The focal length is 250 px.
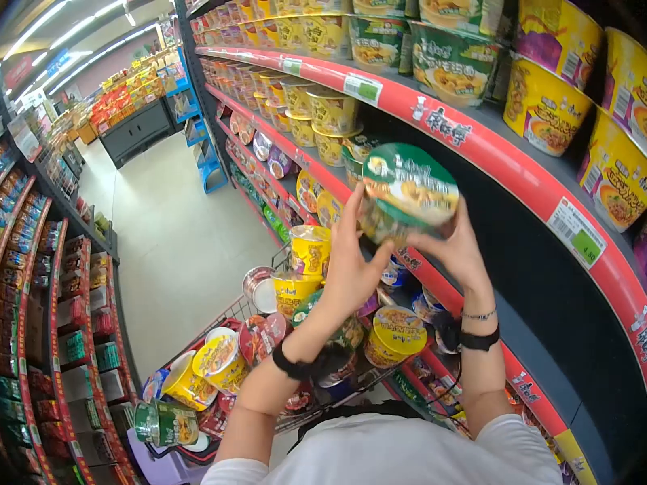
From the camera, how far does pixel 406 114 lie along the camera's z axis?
29.9 cm

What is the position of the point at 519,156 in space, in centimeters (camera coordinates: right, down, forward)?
(22.0, -9.7, 20.2)

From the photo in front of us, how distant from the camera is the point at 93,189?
1912 mm

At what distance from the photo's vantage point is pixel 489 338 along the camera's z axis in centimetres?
27.6

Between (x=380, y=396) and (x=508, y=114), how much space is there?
1277 millimetres

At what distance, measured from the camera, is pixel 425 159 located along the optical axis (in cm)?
32.1

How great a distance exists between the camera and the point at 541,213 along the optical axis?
0.641ft

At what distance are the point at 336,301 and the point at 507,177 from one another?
244mm

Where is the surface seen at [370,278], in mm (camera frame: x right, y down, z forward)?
(53, 41, 280)

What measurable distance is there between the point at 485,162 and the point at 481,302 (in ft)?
0.59

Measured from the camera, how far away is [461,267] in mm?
285

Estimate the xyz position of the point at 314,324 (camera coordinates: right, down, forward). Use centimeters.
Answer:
(-1.1, 9.5, 27.7)

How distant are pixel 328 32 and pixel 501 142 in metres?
0.36

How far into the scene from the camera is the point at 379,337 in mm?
484

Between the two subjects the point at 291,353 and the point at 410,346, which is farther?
the point at 410,346

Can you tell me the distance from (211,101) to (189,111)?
0.785 ft

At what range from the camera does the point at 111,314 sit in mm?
1185

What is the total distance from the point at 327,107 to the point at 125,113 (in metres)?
2.79

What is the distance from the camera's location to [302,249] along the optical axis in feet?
2.06
